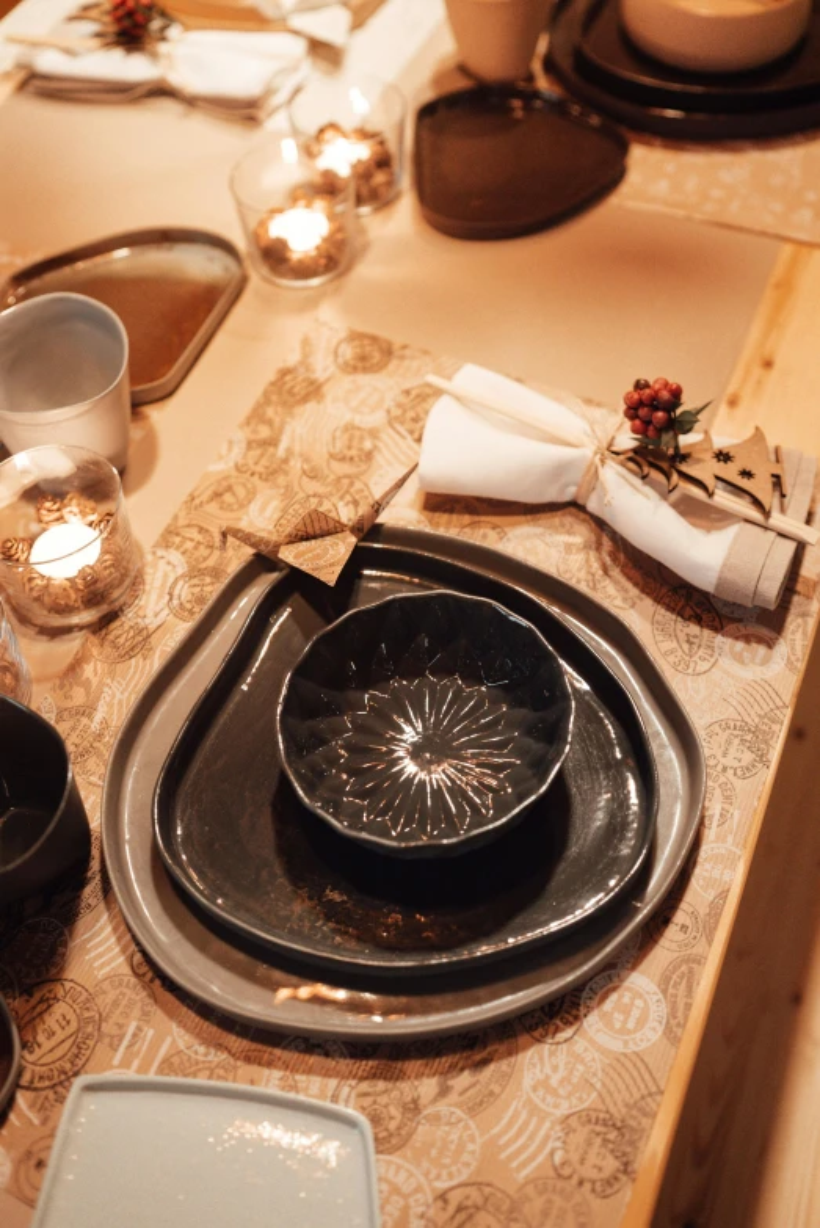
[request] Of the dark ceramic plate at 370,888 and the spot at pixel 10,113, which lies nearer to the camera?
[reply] the dark ceramic plate at 370,888
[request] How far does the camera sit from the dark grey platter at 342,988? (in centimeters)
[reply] approximately 63.4 centimeters
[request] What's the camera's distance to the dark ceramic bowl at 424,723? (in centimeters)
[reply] approximately 70.3 centimeters
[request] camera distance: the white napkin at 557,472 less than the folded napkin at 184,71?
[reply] yes
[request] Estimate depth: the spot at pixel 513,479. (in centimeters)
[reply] approximately 78.0 centimeters
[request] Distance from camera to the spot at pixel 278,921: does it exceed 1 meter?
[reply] no
